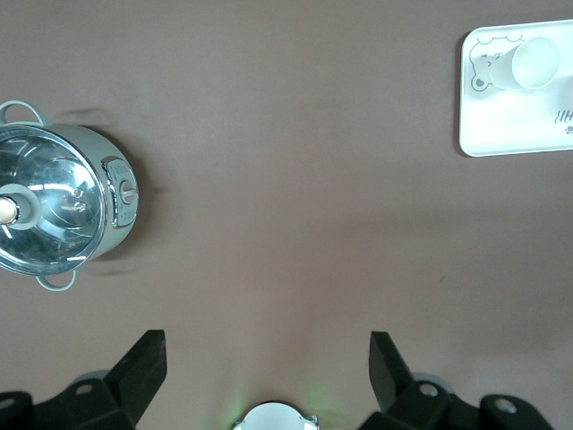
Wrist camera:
Q: depth from camera for the cup near <534, 64>
A: 586 millimeters
Q: I'd like the distance from the camera to the tray near <510, 134>.
A: 638 millimeters
Q: How far from the camera would you say point <106, 84> is?
A: 624 millimeters
Q: Range to point <475, 221>?
A: 675 millimeters
Q: does point <454, 132> exceed 400 millimeters in distance from the camera
Reply YES or NO.
A: YES
